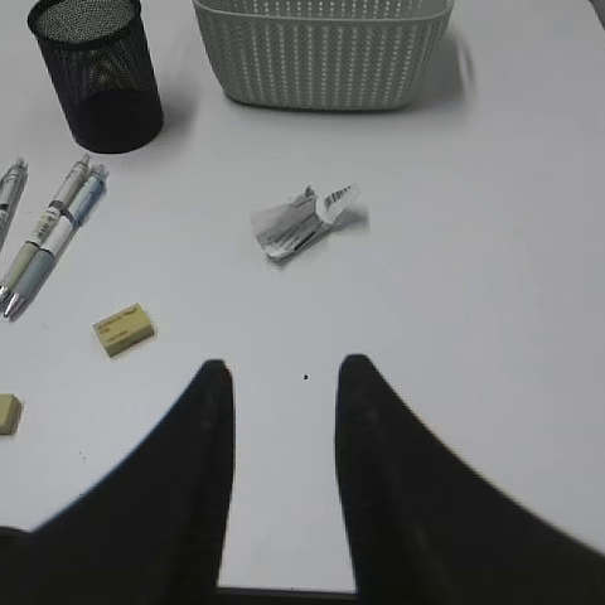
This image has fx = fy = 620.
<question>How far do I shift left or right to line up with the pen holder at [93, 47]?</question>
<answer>Left by 12.4 centimetres.</answer>
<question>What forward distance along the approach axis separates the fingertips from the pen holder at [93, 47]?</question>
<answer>Around 35.5 centimetres.</answer>
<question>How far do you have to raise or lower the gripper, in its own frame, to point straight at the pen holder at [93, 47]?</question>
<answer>Up by 4.2 centimetres.</answer>
